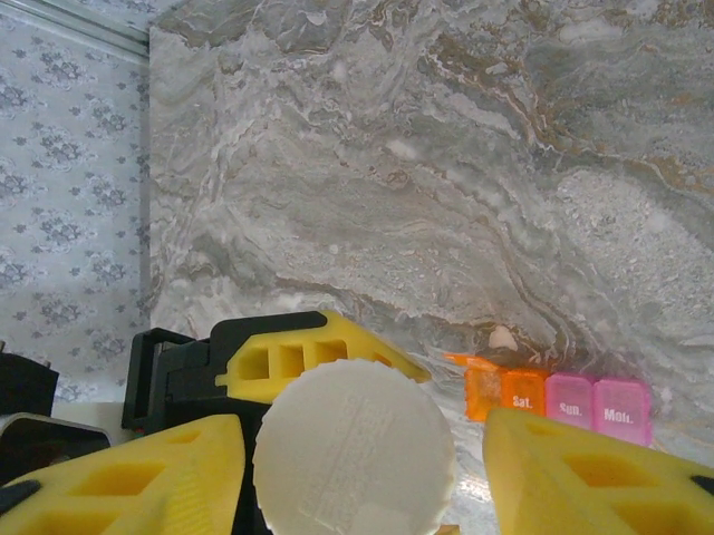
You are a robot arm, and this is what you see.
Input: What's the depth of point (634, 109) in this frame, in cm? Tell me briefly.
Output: Point (634, 109) has a depth from the camera of 27.5 cm.
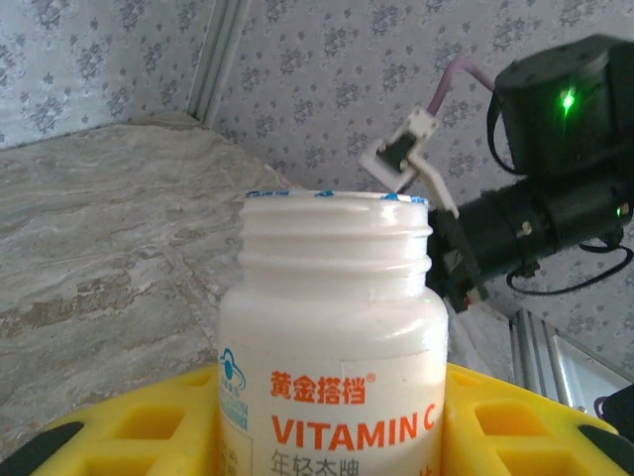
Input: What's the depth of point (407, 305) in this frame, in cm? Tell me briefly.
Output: Point (407, 305) has a depth from the camera of 6.5 cm.
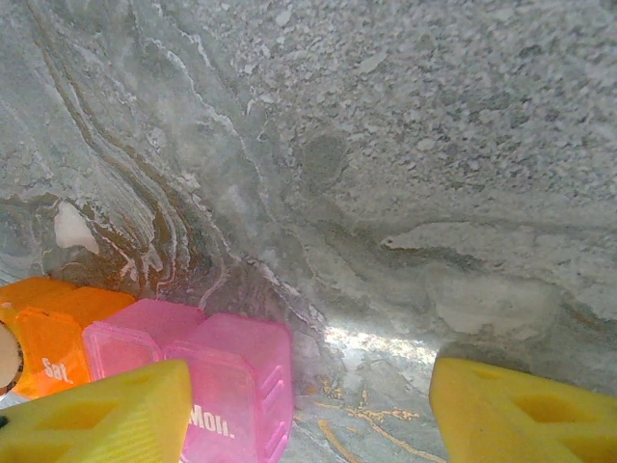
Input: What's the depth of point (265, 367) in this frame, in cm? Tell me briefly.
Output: Point (265, 367) has a depth from the camera of 9.0 cm.
